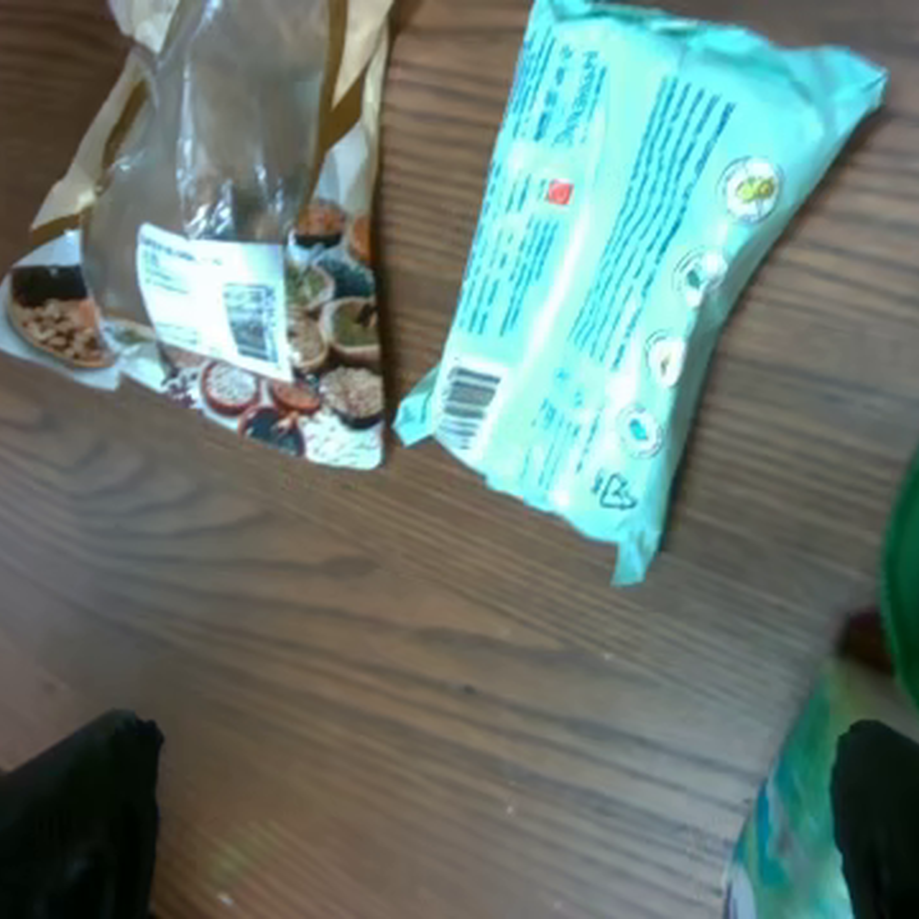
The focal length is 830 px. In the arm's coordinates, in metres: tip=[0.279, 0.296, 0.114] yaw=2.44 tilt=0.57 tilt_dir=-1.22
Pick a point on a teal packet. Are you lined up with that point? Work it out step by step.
Teal packet: at (680, 126)
Where the gripper would land: (765, 529)
Offset right in the picture ≈ -0.014 m
Offset up in the picture ≈ 0.089 m
Picture right, in the arm's axes = (cos(yaw), sin(yaw)) = (cos(2.44), sin(2.44)) = (-0.764, 0.645)
Picture up, in the arm's axes = (-sin(yaw), cos(yaw)) = (-0.645, -0.764)
Move = offset right × picture right + offset up × picture up = -0.014 × (-0.764, 0.645) + 0.089 × (-0.645, -0.764) = (-0.047, -0.077) m
Goal = tip + move = (0.279, 0.296) + (-0.047, -0.077) = (0.232, 0.219) m
Distance to move = √((-0.047)² + (-0.077)²) = 0.090 m
Lined up (within 0.02 m)? 0.090 ≥ 0.02, so no
